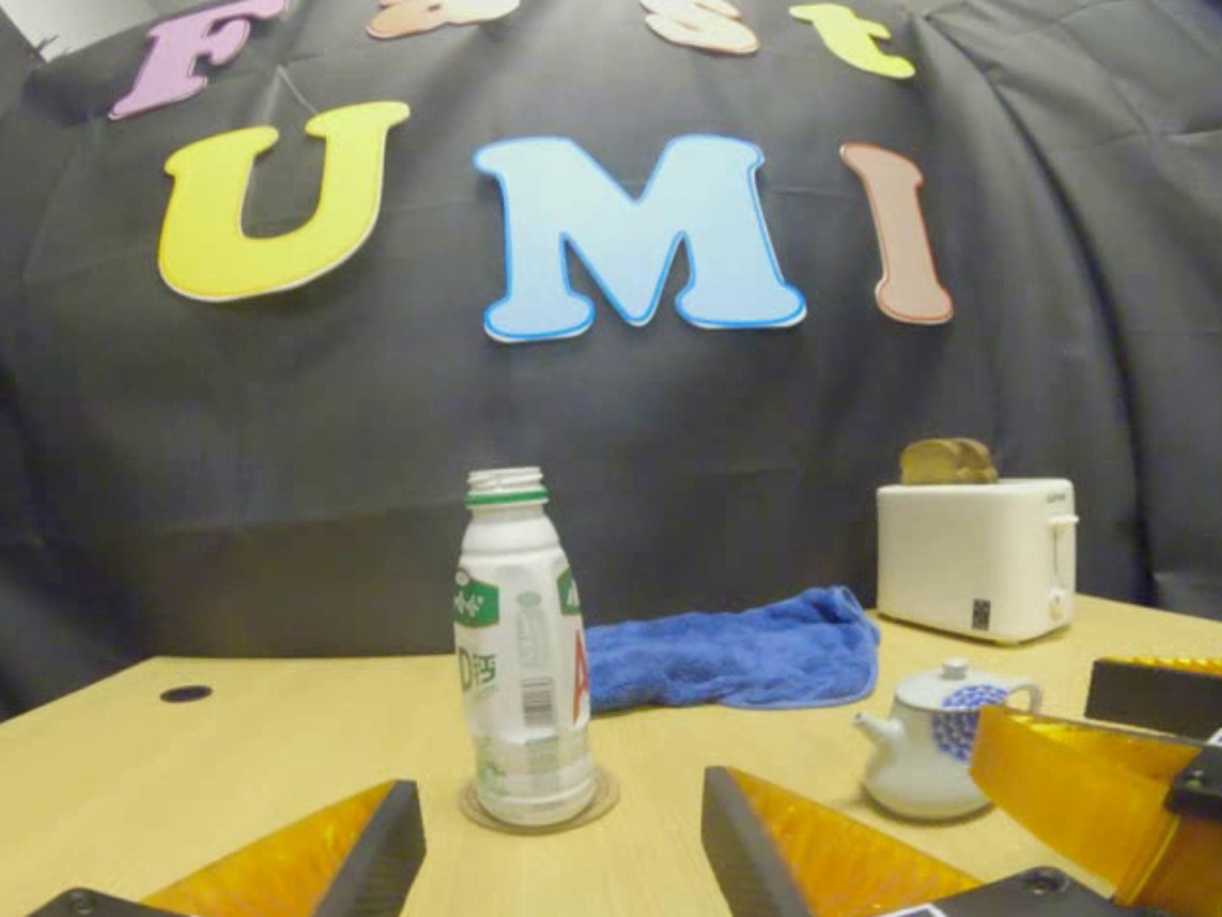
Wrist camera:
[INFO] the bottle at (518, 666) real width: 2.3in
